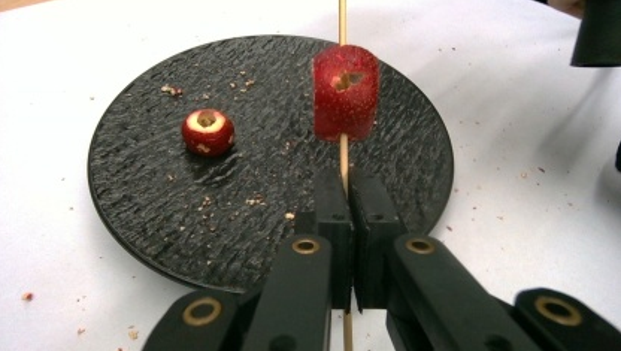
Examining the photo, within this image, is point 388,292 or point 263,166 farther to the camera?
point 263,166

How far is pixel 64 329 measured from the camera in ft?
0.460

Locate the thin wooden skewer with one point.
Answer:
(342, 157)

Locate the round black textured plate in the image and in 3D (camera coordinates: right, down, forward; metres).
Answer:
(173, 214), at (-0.068, 0.019, 0.161)

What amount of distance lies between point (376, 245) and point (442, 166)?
13.0 centimetres

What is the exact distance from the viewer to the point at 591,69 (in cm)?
30.6

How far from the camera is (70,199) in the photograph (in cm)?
18.1

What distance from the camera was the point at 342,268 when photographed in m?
0.077

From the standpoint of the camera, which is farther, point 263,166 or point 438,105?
point 438,105

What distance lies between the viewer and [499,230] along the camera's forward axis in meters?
0.187

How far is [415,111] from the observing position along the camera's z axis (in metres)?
0.218

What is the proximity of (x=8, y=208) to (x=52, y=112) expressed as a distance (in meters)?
0.079

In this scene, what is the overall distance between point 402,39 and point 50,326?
1.108ft

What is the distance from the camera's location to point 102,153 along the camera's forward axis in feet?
0.571

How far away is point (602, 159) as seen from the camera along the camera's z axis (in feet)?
0.753

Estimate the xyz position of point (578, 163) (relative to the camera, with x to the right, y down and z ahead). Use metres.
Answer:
(0.188, -0.008, 0.225)

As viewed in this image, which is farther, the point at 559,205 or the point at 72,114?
the point at 72,114

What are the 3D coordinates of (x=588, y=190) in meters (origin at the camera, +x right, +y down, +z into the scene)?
(0.182, 0.010, 0.210)

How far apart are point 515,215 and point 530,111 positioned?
0.376 feet
